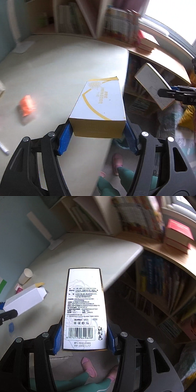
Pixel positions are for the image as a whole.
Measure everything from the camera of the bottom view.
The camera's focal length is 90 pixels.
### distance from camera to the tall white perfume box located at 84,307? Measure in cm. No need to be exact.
10 cm.

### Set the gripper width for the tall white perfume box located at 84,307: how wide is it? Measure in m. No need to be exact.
0.05 m.

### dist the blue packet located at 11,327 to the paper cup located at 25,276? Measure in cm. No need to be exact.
29 cm.

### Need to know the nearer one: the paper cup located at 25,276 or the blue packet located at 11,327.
The blue packet.

